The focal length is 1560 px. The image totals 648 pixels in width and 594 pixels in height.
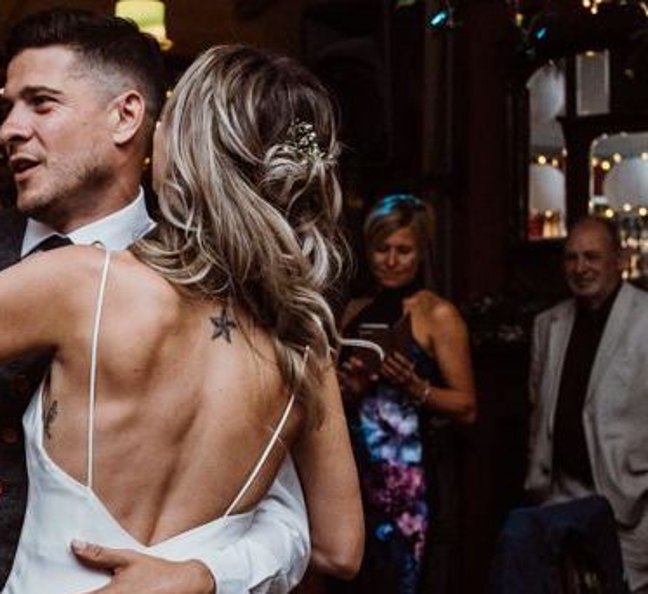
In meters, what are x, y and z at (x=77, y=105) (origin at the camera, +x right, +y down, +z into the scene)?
(-0.29, -0.23, 1.85)

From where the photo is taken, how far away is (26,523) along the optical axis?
1647mm

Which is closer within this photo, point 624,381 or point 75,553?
point 75,553

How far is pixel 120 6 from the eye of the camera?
10.6 metres

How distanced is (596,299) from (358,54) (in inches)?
80.4

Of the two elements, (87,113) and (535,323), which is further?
(535,323)

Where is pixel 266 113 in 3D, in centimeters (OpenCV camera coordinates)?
(-6, -20, 171)

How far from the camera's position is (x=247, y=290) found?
1.69 metres

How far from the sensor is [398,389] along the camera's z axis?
13.7ft

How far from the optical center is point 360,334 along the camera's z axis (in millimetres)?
4248

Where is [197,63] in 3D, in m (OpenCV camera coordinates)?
(-0.14, -0.25, 1.69)

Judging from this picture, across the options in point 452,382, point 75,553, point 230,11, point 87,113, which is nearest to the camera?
point 75,553

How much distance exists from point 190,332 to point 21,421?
290 millimetres

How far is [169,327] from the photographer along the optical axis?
1.62 meters

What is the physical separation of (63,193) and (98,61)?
0.16 meters

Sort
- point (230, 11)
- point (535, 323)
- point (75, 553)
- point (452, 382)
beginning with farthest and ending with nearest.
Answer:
point (230, 11)
point (535, 323)
point (452, 382)
point (75, 553)

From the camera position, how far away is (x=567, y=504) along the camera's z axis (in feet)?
10.7

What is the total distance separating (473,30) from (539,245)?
121 cm

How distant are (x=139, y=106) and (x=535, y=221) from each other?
6749 mm

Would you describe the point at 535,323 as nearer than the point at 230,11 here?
Yes

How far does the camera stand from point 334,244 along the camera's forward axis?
5.99 feet

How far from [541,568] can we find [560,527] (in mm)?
102

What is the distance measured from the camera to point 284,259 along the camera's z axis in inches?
67.1
